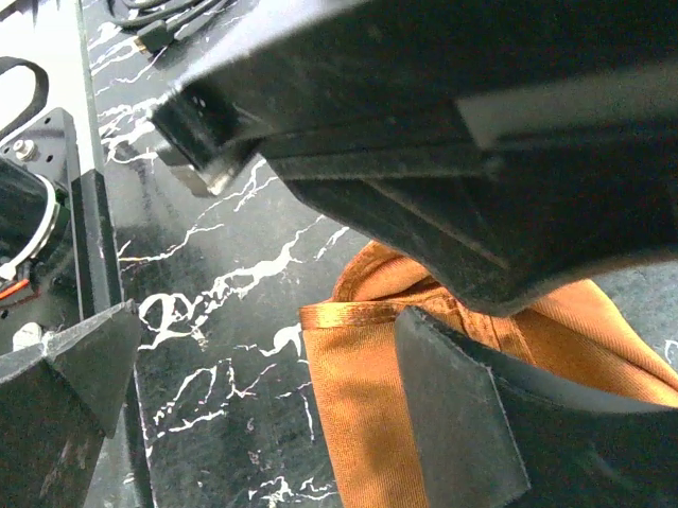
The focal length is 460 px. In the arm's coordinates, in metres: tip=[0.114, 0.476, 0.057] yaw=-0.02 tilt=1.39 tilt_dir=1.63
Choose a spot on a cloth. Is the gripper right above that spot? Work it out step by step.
Cloth: at (569, 334)
Where the gripper would land: (307, 345)
Error right in the image: about 0.087 m
Error up in the image: about -0.013 m (as if seen from straight overhead; perspective puts the point's pixel above the landing spot)
Image right, in the arm's axes = (cos(yaw), sin(yaw)) = (cos(-0.02), sin(-0.02)) = (1.000, -0.020)
Image up, in the arm's axes = (-sin(yaw), cos(yaw)) = (0.020, 1.000)
Move = error right * image right + error up * image up = 0.087 * (1.000, -0.020) + (-0.013) * (0.020, 1.000) = (0.087, -0.015) m
Target = tip + move = (0.114, 0.476) + (0.087, -0.015) = (0.201, 0.461) m
Length of the move = sqrt(0.087^2 + (-0.015)^2) = 0.088 m
Lined up (within 0.02 m)? 0.088 >= 0.02, so no
